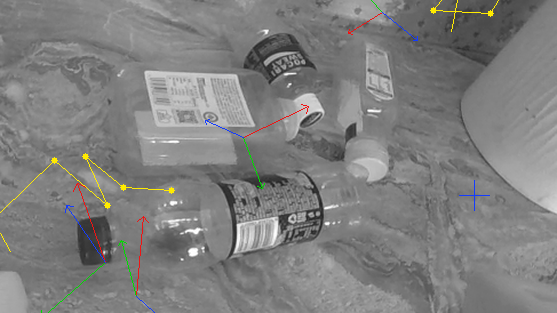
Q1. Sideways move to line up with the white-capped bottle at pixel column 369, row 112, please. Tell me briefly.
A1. I'd say 12.6 centimeters right.

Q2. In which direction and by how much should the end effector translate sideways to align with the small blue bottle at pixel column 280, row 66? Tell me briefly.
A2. Roughly 3.6 centimeters right.

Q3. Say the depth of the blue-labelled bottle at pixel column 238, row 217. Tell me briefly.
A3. Close to 30.6 centimeters.

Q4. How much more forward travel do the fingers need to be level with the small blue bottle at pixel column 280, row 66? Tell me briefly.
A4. About 34.3 centimeters.

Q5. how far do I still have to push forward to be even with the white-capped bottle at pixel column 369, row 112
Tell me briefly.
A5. 34.3 centimeters in the pointing direction.

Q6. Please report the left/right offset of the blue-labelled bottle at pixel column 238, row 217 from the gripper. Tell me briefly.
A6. From here, 0.3 centimeters left.

